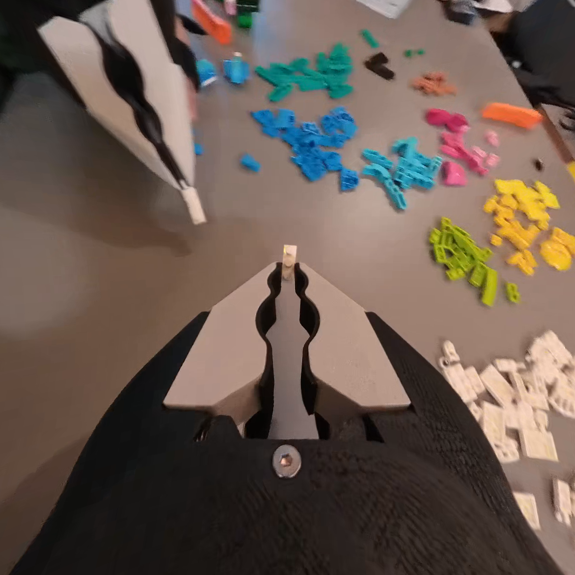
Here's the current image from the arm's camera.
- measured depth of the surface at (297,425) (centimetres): 15.8
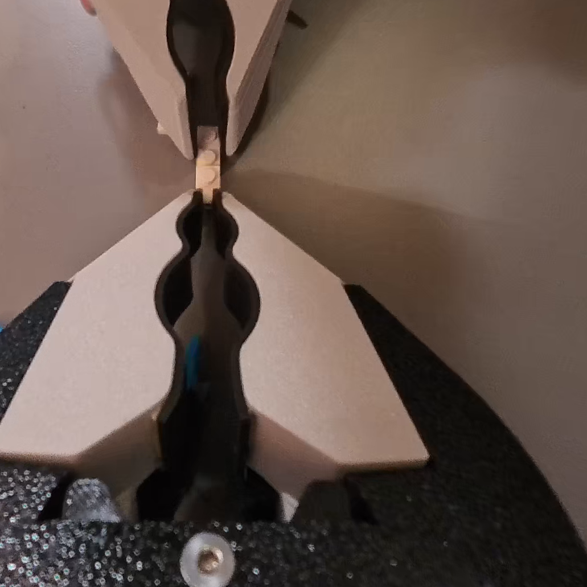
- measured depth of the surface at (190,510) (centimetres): 13.4
